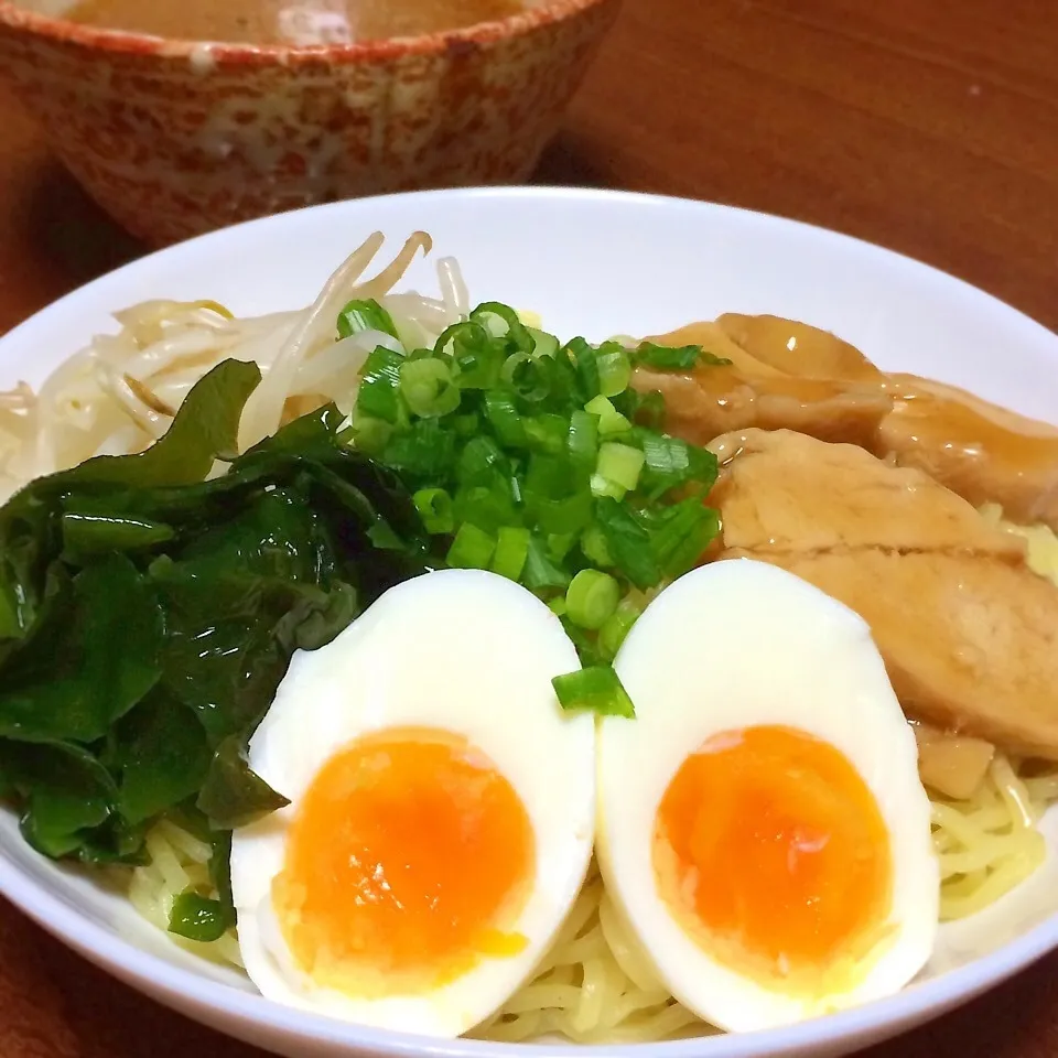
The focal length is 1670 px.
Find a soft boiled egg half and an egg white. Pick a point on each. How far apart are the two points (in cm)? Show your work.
Soft boiled egg half: at (417, 811), depth: about 18.9 cm
Egg white: at (745, 684), depth: about 19.8 cm
Gap across the image: about 4.1 cm
Depth gap = 19.8 - 18.9 = 0.9 cm
Straight-line distance = sqrt(gap across the image^2 + depth gap^2) = sqrt(4.1^2 + 0.9^2) = 4.2 cm
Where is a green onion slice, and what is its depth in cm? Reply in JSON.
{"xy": [594, 691], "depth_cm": 19.4}
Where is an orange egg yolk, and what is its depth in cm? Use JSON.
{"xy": [405, 865], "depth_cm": 18.7}
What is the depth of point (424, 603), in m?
0.20
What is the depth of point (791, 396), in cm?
24.1
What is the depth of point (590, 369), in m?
0.23
